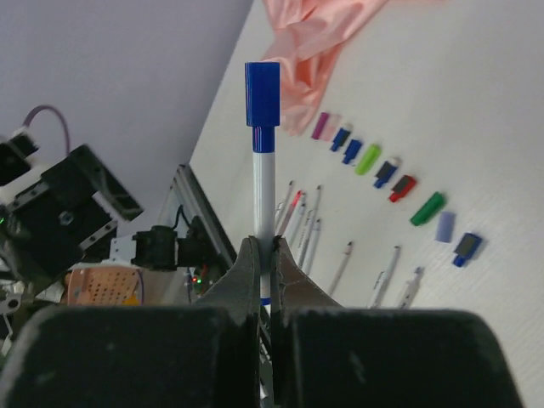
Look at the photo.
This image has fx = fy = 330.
Please determine how far apart the surface at 170,44 and the surface at 210,261 are.
Answer:
I get 19.3 inches.
Compare the surface at 416,277 with the surface at 206,222: which one is closer to the camera?
Answer:
the surface at 416,277
How much deeper does the surface at 210,261 sit in the image than the surface at 377,42?
Answer:
10.5 inches more distance.
The surface at 385,125 closer than the surface at 264,198?
Answer:
no
How far off is the surface at 170,44 from whoever took this picture?
Answer:
Maybe 29.1 inches.
Work out how far the surface at 264,198 is from the surface at 377,42.
Answer:
About 15.4 inches, straight-line.
